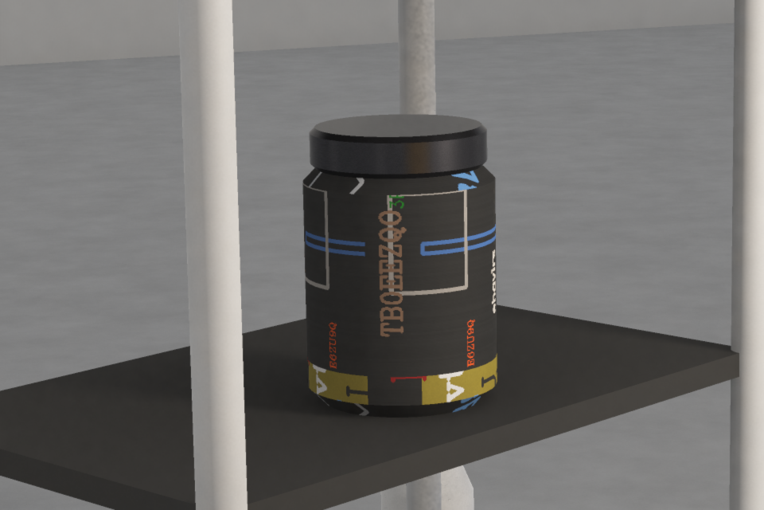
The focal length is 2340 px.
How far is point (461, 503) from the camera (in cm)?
110.5
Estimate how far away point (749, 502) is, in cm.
94.4
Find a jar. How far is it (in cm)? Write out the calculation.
Pixel: (400, 264)
Endpoints: (397, 114), (404, 417)
Apparent span = √((404 − 397)² + (417 − 114)²) = 303 px
True span ≈ 11.5 cm
Depth = focal length × true span / apparent span = 2340 × 11.5 / 303 = 88.8 cm
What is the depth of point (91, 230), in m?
2.259
